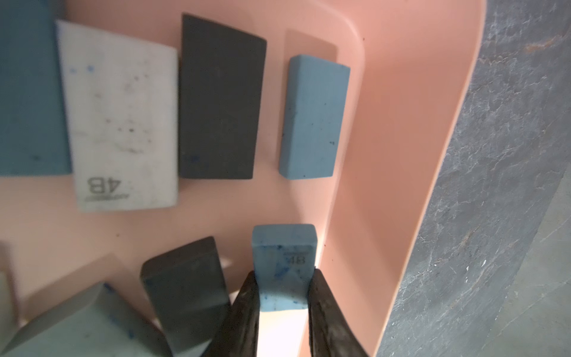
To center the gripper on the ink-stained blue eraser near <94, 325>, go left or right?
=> left
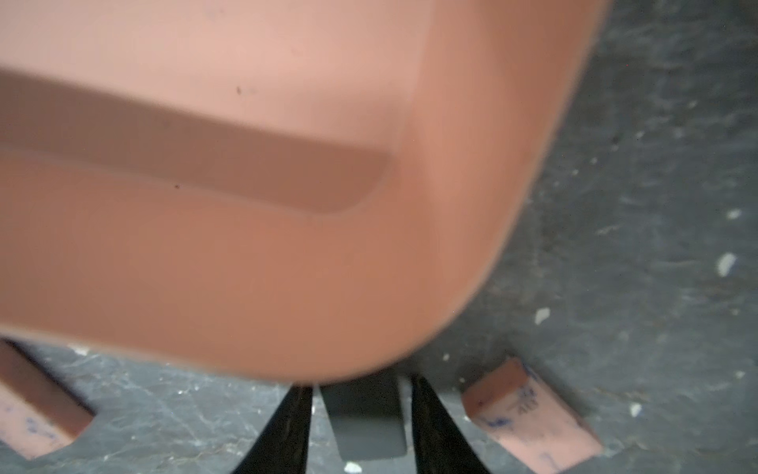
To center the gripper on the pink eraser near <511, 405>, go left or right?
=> right
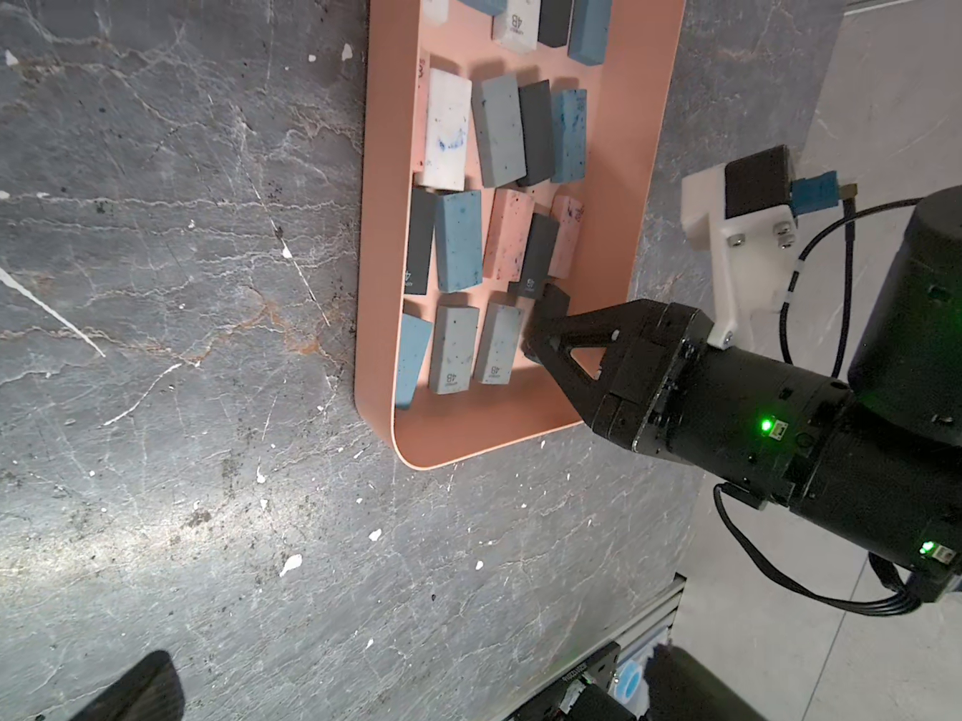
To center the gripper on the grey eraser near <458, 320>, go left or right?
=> right
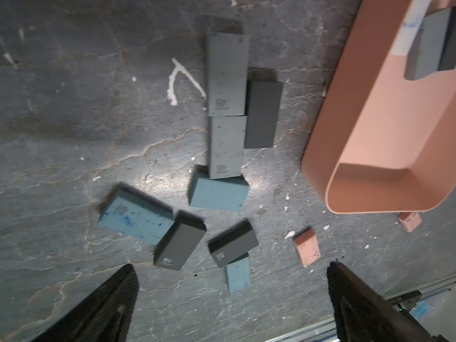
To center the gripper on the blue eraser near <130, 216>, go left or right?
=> left
